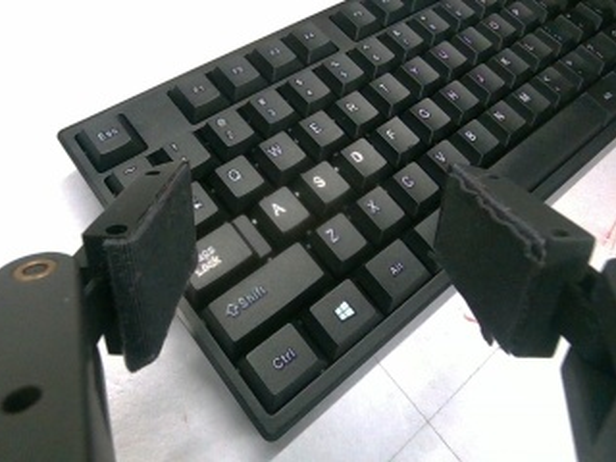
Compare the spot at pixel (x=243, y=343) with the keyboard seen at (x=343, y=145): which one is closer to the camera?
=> The spot at pixel (x=243, y=343).
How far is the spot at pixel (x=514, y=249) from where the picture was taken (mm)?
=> 78 millimetres.
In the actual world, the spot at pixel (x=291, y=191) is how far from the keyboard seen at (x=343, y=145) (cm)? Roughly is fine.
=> 3 centimetres.
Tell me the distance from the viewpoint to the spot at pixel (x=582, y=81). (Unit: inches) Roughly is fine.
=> 8 inches.
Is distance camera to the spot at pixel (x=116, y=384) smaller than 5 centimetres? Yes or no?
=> No.
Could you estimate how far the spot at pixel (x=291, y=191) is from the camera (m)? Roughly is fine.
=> 0.15 metres.
